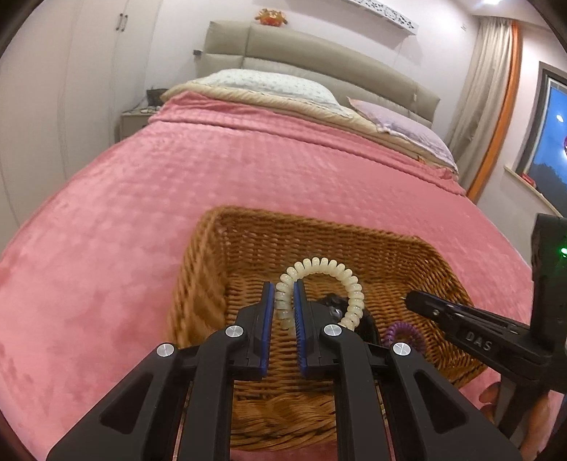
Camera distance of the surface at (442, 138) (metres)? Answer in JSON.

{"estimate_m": 1.718}

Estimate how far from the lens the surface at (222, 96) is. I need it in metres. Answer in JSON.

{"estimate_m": 0.791}

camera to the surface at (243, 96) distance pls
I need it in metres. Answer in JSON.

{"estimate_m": 0.815}

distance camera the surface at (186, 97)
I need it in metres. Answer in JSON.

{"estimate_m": 0.740}

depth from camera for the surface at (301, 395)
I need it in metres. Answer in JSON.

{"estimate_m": 0.135}

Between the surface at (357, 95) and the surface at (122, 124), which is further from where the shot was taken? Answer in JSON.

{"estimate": "surface at (357, 95)"}

